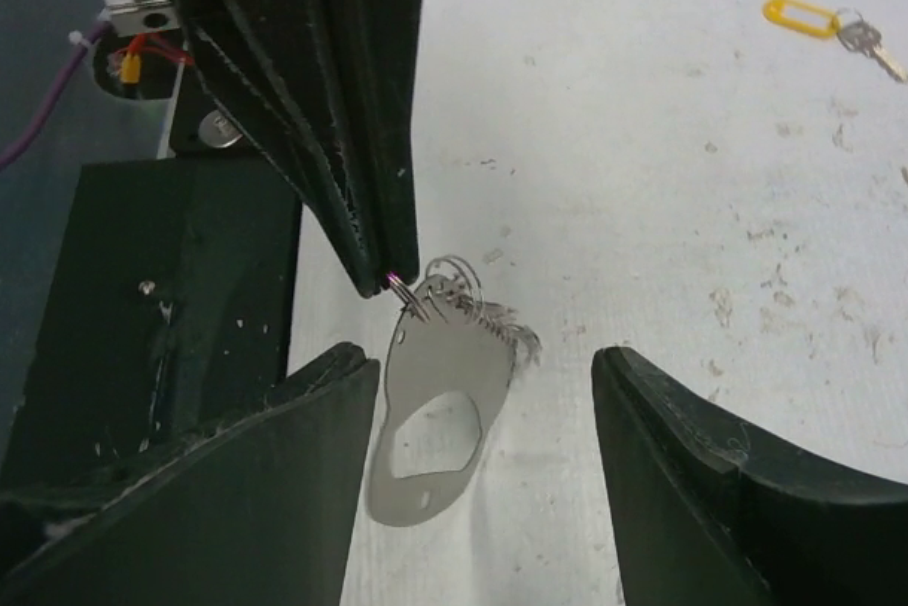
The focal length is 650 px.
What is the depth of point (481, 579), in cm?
28.4
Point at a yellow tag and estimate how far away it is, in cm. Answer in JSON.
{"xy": [820, 29], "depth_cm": 41.5}
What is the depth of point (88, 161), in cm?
39.4
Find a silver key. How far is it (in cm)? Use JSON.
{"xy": [859, 36], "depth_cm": 41.1}
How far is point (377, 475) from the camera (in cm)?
30.6
